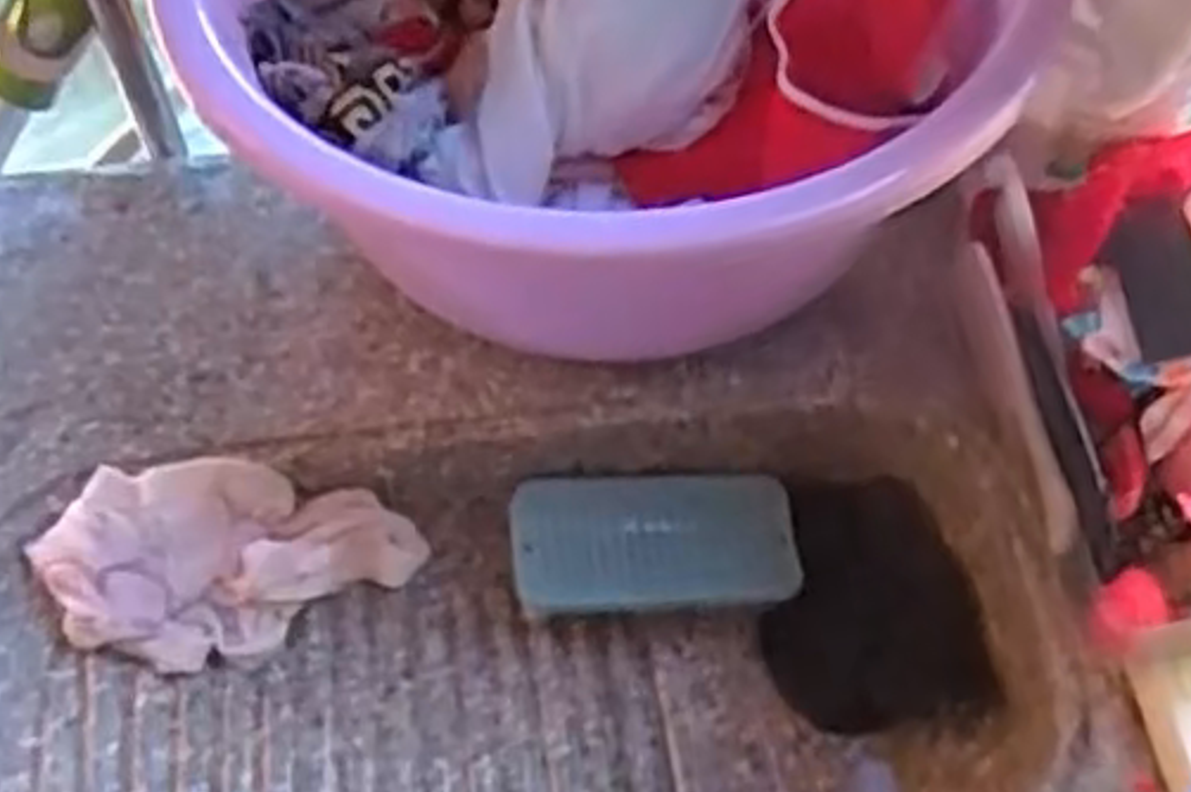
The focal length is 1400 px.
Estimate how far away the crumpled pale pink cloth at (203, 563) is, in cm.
63.0
